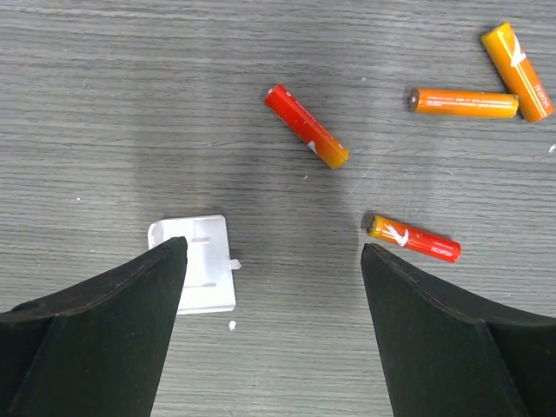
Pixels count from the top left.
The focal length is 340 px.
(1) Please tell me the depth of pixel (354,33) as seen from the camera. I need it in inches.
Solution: 5.6 inches
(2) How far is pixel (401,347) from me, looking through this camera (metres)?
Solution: 0.102 metres
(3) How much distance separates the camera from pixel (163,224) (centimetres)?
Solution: 16.0 centimetres
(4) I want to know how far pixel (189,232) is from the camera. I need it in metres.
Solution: 0.161 metres
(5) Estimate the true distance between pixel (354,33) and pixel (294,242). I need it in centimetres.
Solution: 9.6 centimetres
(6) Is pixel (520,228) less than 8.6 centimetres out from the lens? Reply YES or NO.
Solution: NO
